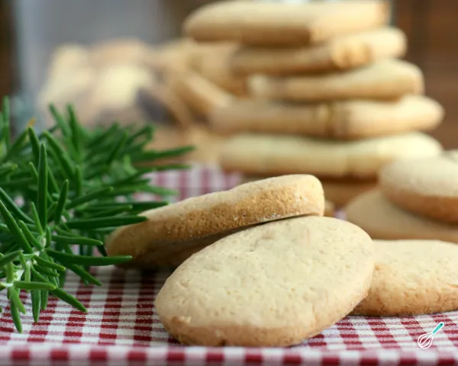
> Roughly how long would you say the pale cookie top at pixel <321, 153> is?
Looks like 60 millimeters.
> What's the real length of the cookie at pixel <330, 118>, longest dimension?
Approximately 65 millimeters.
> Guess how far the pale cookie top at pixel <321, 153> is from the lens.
It's about 280 millimeters away.
